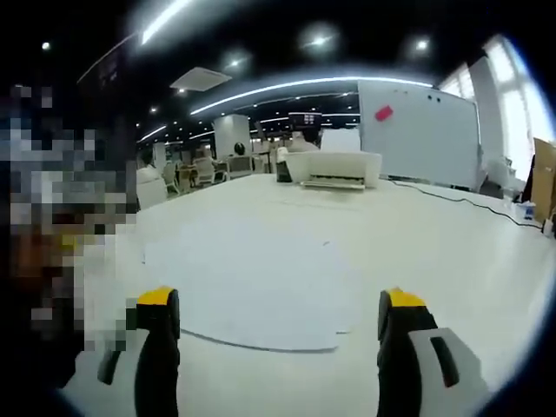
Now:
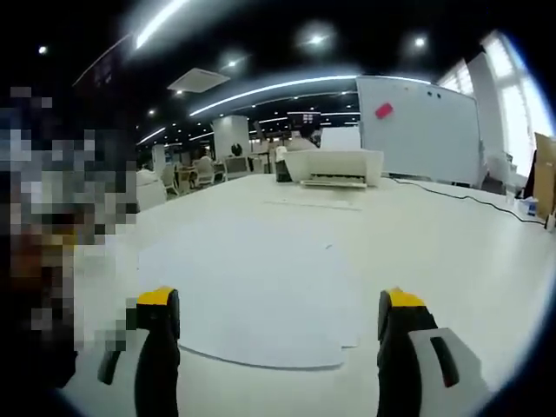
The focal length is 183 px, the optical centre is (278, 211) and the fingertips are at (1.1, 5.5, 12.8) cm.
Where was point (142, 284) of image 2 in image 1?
[142, 282]
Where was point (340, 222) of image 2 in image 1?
[339, 222]
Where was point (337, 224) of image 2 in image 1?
[335, 224]
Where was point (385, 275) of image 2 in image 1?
[384, 275]
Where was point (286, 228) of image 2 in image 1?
[286, 226]
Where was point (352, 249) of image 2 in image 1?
[348, 247]
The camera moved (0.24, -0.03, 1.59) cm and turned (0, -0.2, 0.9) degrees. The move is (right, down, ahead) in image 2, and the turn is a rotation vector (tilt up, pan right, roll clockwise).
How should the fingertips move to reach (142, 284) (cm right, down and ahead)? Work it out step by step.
Match in image 1: (142, 282)
Lens distortion: too large to triangulate
Depth ≈ 19.6 cm
Right of the camera ≈ -20.0 cm
Down from the camera ≈ 10.7 cm
From the fingertips = (right, down, depth) − fingertips = (-20.0, 10.7, 19.6) − (1.1, 5.5, 12.8) = (-21.1, 5.2, 6.8) cm
Is that point where the fingertips would close? no
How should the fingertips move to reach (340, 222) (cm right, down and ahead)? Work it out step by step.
Match in image 1: (339, 222)
Lens distortion: small
With the camera's turn undone = (339, 222) rotated by (0, 0.2, -0.9) degrees = (340, 221)
Parallax in y = 221 − 222 = -1 px, too small to triangulate
Depth ≈ 36.6 cm
Right of the camera ≈ 13.0 cm
Down from the camera ≈ 2.4 cm
From the fingertips = (right, down, depth) − fingertips = (13.0, 2.4, 36.6) − (1.1, 5.5, 12.8) = (11.9, -3.1, 23.8) cm
Is that point where the fingertips would close? no
